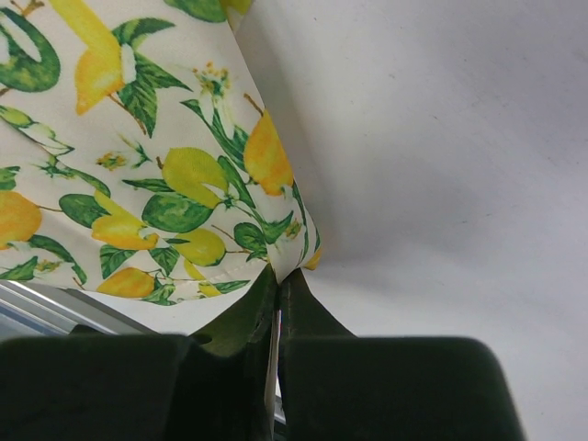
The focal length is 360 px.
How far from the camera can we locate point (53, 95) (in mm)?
104

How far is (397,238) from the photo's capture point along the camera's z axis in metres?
0.129

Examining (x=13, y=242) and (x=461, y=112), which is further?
(x=13, y=242)

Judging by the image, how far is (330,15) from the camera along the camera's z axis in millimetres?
85

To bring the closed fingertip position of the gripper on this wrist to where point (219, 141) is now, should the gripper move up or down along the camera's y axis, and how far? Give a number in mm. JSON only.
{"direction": "up", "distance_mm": 43}

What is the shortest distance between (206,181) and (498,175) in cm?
8.8

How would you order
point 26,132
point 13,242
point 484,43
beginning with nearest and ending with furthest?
1. point 484,43
2. point 26,132
3. point 13,242

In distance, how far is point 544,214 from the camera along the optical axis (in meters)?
0.107

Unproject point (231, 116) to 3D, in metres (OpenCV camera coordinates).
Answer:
(-0.018, -0.030, 0.102)

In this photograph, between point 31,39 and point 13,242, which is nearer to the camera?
point 31,39

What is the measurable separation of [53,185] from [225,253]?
0.065 metres

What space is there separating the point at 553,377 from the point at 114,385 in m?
0.195

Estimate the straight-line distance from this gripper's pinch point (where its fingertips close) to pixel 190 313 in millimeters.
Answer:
85

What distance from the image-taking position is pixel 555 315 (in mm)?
135

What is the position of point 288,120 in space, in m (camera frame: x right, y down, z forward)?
(-0.002, -0.030, 0.107)

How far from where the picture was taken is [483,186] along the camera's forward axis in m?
0.106

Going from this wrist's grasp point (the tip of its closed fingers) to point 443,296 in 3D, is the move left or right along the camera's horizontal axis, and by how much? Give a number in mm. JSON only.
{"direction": "right", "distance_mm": 64}

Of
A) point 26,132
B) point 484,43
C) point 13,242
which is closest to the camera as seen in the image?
point 484,43

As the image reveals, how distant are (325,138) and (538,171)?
60mm

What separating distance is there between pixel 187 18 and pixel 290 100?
0.108ft

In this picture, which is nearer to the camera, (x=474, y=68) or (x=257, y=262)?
(x=474, y=68)

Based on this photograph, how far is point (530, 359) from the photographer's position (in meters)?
0.159

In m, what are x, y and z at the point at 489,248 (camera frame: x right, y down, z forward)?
(0.065, 0.008, 0.121)

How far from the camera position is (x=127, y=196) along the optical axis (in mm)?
126

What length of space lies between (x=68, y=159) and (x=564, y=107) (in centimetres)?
14.3

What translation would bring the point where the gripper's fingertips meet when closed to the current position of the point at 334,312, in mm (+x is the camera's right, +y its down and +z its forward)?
(24, 23, 22)

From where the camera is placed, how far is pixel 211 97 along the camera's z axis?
99 millimetres
